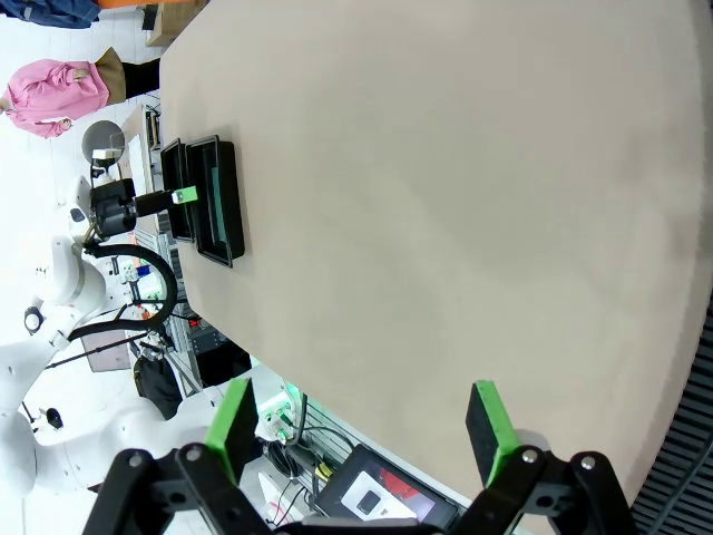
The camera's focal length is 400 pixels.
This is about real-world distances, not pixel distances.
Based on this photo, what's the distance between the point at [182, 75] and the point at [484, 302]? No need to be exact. 0.67 m
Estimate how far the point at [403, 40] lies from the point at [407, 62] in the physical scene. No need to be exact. 0.02 m
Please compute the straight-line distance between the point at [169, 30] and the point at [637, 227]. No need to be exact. 3.23 m
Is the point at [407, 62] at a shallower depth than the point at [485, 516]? No
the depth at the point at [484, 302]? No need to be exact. 0.28 m
